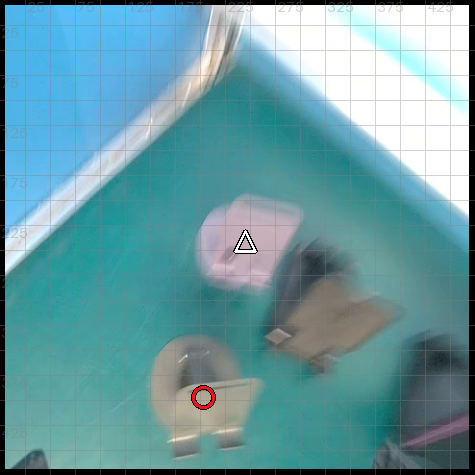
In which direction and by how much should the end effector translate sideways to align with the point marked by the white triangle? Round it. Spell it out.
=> Four centimetres right.
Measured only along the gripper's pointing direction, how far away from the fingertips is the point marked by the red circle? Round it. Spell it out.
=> Ten centimetres.
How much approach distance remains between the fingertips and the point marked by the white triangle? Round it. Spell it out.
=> Twenty centimetres.
